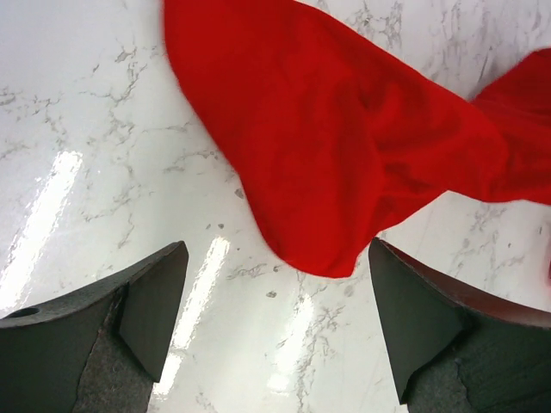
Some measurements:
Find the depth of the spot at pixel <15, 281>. The spot at pixel <15, 281> sits about 9.5 inches away.
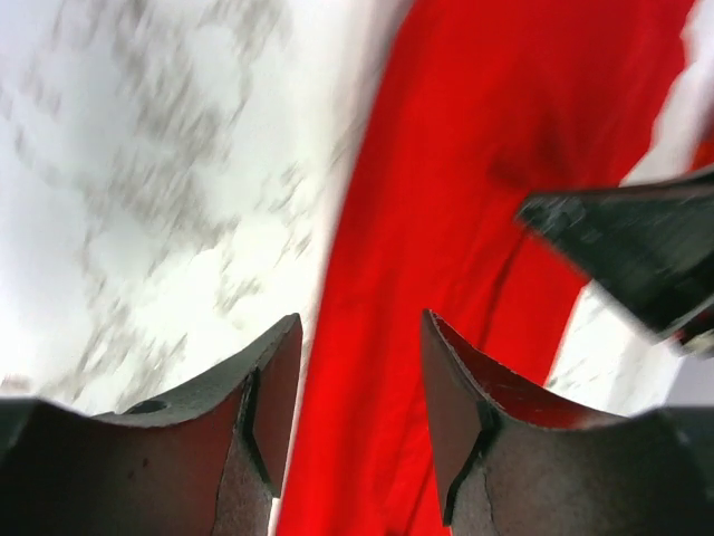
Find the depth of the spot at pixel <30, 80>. The spot at pixel <30, 80> sits about 5.1 inches away.
